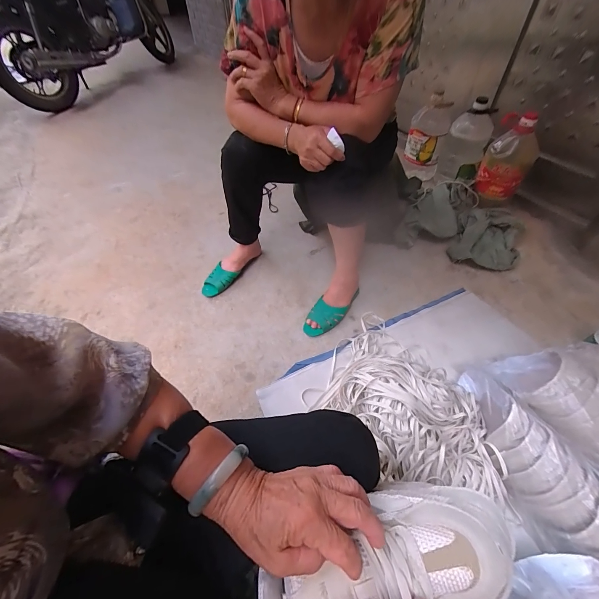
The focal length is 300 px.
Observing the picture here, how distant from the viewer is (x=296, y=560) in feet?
0.76

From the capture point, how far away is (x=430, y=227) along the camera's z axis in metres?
1.08

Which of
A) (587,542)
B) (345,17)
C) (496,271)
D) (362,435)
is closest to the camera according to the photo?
(362,435)

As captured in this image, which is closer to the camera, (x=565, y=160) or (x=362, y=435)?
(x=362, y=435)

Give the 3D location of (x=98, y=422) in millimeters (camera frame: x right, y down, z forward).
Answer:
(-162, 99, 240)

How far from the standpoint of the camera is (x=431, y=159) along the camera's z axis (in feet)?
4.28

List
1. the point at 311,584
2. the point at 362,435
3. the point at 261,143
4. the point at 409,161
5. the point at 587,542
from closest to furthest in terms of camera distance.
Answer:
1. the point at 311,584
2. the point at 362,435
3. the point at 587,542
4. the point at 261,143
5. the point at 409,161

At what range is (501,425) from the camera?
58.4 centimetres

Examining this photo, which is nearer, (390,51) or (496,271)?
(390,51)

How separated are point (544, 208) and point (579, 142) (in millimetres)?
240

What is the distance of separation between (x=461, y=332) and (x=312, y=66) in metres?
0.79

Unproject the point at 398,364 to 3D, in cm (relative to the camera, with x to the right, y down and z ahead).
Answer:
(23.6, 15.7, 71.1)

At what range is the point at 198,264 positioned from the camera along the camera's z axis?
1135 mm

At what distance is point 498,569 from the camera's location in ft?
0.82

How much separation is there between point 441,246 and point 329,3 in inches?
30.91

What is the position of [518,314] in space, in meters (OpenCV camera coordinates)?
(0.668, 0.047, 0.905)

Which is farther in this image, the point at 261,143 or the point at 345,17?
the point at 261,143

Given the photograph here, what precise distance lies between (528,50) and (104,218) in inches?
73.21

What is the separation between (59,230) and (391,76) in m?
1.52

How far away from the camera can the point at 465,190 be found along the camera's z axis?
1161mm

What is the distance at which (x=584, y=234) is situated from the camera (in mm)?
1035

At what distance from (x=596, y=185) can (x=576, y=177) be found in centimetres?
6.9

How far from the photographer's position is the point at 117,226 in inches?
52.52
